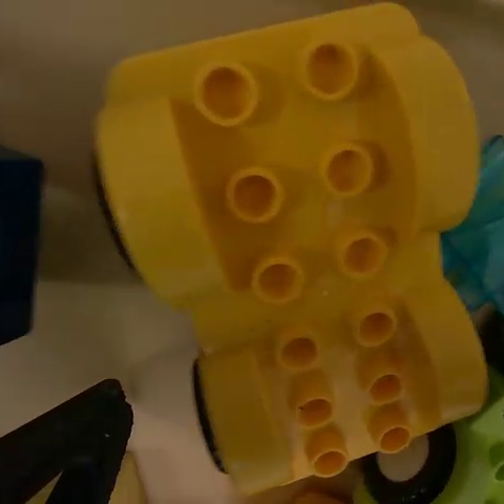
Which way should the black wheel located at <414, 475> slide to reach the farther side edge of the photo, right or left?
left
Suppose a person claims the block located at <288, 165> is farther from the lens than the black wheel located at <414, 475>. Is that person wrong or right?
wrong
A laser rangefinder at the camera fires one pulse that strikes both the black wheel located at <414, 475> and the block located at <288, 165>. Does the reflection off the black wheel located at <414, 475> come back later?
yes
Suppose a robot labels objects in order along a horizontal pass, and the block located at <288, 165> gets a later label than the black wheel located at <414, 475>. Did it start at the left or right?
right
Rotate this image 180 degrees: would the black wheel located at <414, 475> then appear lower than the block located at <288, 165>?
no
